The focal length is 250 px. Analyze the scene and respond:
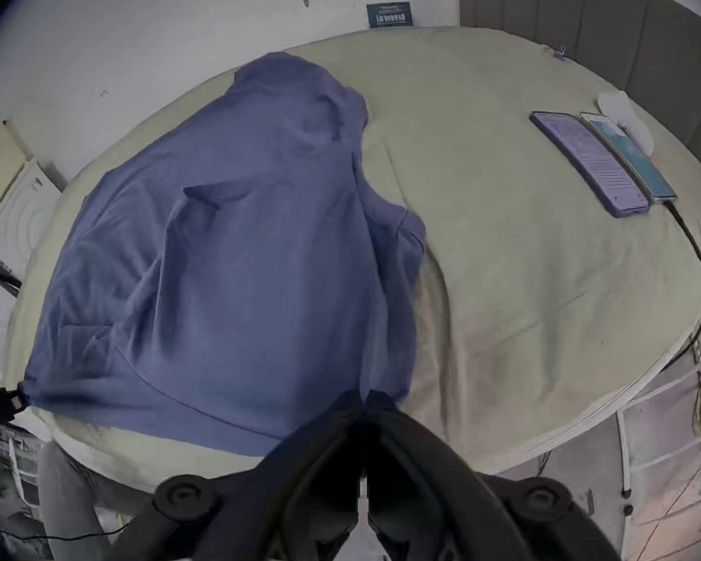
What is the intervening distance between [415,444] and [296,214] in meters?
0.153

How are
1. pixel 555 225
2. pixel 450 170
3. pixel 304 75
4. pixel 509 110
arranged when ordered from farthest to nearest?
pixel 304 75 > pixel 509 110 > pixel 450 170 > pixel 555 225

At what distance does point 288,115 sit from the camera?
24.8cm

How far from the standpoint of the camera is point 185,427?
13.2cm

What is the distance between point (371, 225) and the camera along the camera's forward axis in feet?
0.518

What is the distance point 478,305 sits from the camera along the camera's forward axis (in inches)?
5.04

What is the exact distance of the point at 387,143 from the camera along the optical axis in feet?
0.680

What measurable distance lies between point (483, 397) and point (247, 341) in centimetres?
13.4

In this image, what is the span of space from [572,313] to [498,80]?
34.8cm

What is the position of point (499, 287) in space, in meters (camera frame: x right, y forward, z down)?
(0.086, 0.130, 0.004)

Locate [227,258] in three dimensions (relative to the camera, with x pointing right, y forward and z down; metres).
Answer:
(-0.088, 0.168, -0.015)

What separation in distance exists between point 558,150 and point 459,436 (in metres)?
0.273

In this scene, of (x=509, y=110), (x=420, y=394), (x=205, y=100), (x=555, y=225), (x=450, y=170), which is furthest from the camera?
(x=205, y=100)

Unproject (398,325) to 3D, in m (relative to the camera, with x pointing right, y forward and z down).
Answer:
(0.024, 0.127, 0.023)

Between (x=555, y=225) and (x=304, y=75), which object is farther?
(x=304, y=75)

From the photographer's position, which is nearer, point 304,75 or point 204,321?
point 204,321

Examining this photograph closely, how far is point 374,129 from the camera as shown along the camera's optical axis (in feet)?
0.727

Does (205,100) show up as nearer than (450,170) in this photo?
No

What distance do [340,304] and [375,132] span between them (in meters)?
0.176

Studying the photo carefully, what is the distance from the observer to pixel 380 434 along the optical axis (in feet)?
0.235

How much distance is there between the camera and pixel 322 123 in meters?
0.225

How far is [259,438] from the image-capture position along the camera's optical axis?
124 millimetres

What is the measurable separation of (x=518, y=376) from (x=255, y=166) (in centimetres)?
26.1
